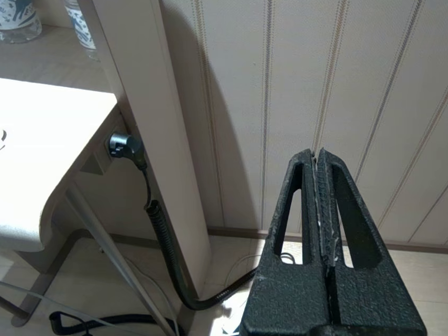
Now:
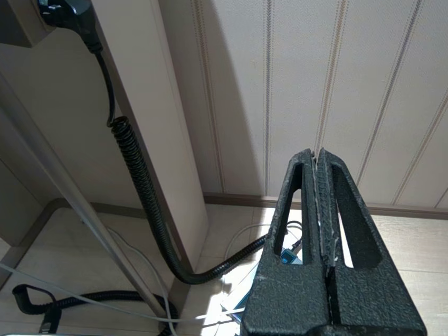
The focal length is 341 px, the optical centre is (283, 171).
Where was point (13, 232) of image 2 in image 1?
[41, 260]
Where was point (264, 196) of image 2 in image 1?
[260, 230]
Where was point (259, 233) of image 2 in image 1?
[256, 263]
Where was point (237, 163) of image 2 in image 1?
[237, 204]
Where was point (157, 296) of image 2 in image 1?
[167, 319]
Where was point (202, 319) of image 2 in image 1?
out of view
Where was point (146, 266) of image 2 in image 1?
[158, 292]
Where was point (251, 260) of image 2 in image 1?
[249, 287]
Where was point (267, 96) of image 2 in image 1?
[264, 157]
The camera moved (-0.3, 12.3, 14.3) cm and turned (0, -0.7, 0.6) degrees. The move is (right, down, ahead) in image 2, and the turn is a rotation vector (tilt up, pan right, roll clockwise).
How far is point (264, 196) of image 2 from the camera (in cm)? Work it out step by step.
Same point in image 1: (260, 230)
Lens distortion: small
Without the rotation = (260, 230) rotated by (0, 0.7, -0.6) degrees = (265, 230)
Disparity in y = 230 − 196 = 34 px
Pixels from centre = 230 − 171 = 59 px
Depth = (focal length × move down − pixels from centre × move ahead) / disparity = (341 × 12.3 − 59 × 14.3) / 34 = (4194.3 − 843.7) / 34 = 3350.6 / 34 = 98.5 cm
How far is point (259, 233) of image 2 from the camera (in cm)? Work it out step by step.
Same point in image 1: (256, 263)
Lens distortion: small
Without the rotation = (256, 263) rotated by (0, 0.7, -0.6) degrees = (261, 263)
Disparity in y = 263 − 233 = 30 px
Pixels from centre = 263 − 171 = 92 px
Depth = (focal length × move down − pixels from centre × move ahead) / disparity = (341 × 12.3 − 92 × 14.3) / 30 = (4194.3 − 1315.6) / 30 = 2878.7 / 30 = 96.0 cm
